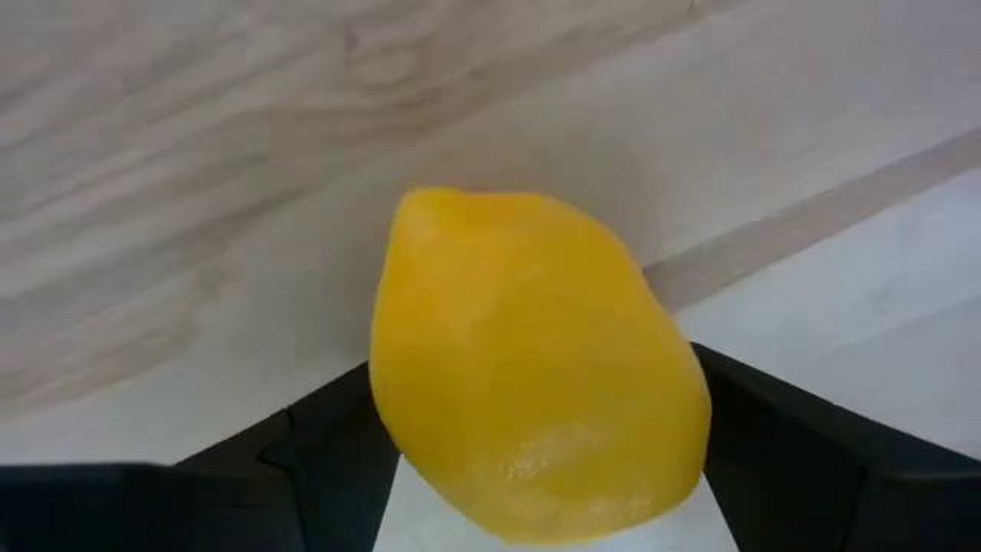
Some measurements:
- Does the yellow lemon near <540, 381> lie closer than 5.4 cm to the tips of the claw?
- yes
